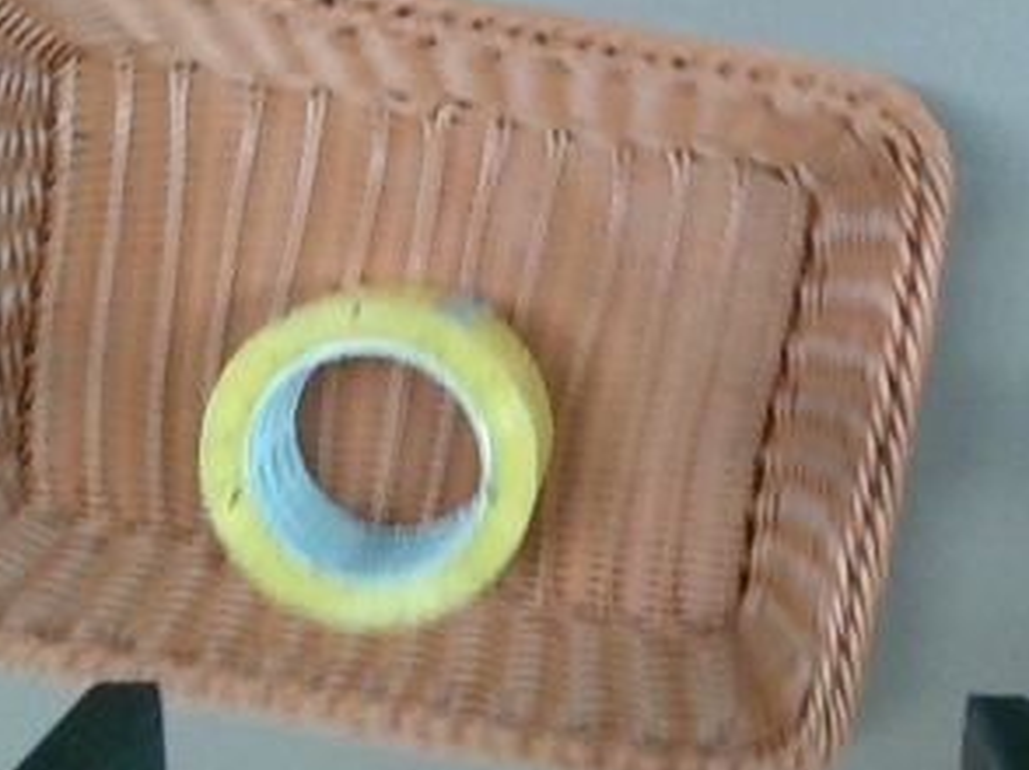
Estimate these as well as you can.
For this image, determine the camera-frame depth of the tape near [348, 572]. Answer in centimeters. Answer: 45.5 centimeters
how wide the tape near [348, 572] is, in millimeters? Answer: 113 millimeters
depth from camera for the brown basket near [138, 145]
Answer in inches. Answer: 19.0 inches
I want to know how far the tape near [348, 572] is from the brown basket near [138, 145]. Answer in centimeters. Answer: 16.9 centimeters
